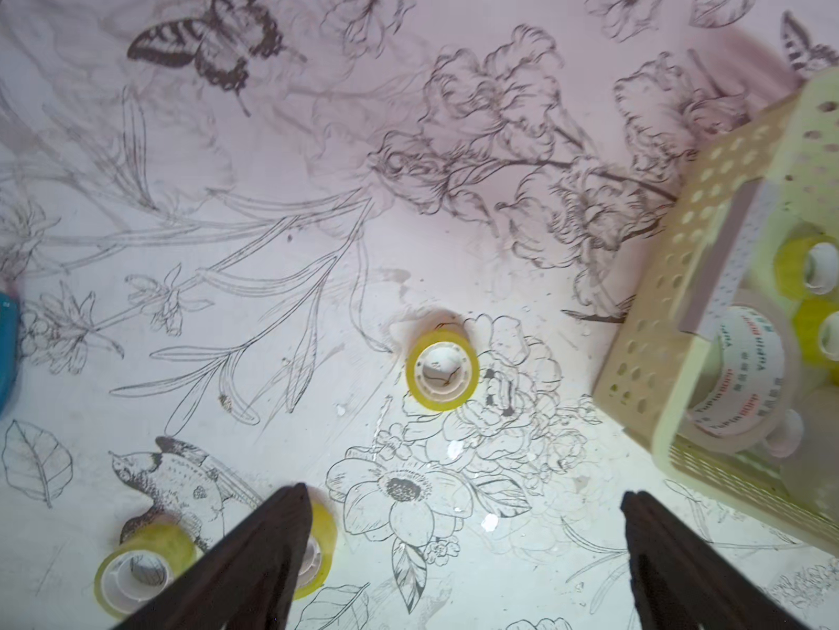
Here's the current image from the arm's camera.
The estimated width of the small yellow tape roll at x=442, y=364 is 4.6 centimetres.
The range from the camera to the small yellow tape roll at x=442, y=364 is 23.9 centimetres.
